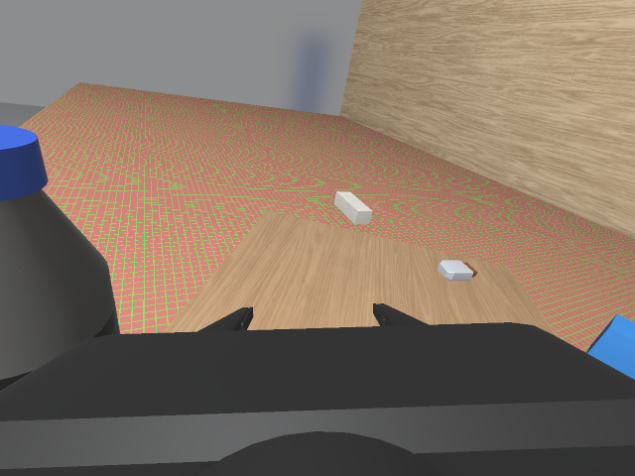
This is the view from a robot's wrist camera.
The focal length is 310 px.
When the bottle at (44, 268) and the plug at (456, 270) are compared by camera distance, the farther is the plug.
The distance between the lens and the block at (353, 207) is 45.6 cm.
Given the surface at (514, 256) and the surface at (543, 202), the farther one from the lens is the surface at (543, 202).
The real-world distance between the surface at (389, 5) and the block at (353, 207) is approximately 117.6 cm.
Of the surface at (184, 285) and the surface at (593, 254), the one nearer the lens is the surface at (184, 285).
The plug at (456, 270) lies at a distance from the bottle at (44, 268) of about 36.2 cm.
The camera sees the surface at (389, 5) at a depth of 121.7 cm.
